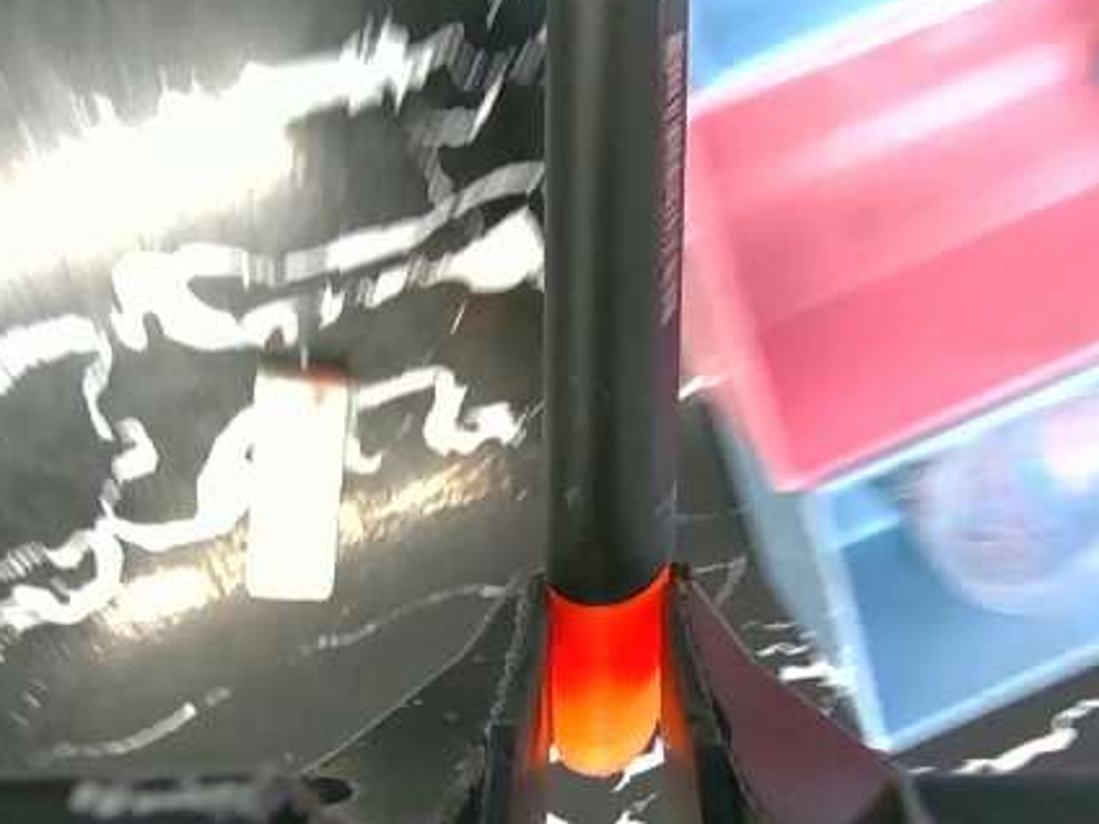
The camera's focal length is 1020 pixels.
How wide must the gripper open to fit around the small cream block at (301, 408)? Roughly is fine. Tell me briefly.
Approximately 2 cm.
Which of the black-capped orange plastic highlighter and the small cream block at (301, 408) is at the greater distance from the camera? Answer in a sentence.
The small cream block lies farther out.
